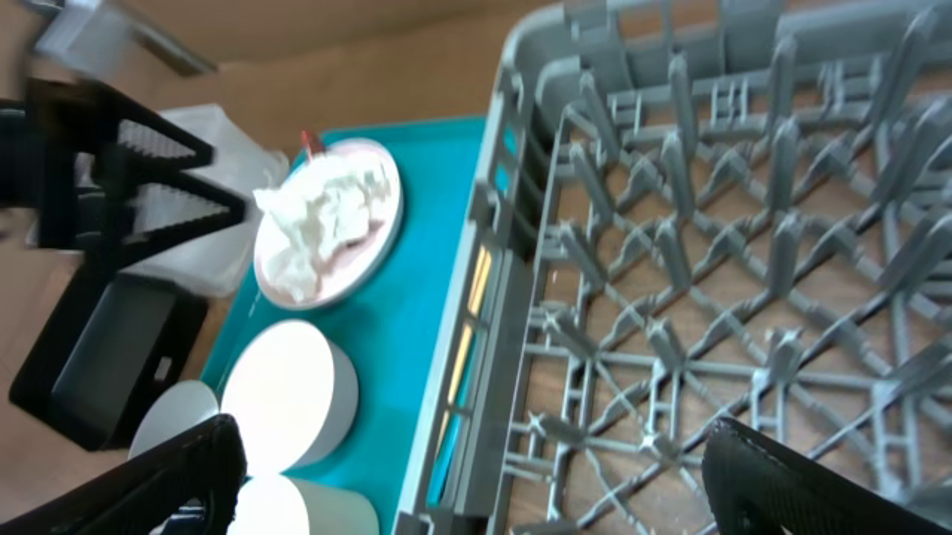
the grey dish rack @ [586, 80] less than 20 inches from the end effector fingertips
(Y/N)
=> Y.
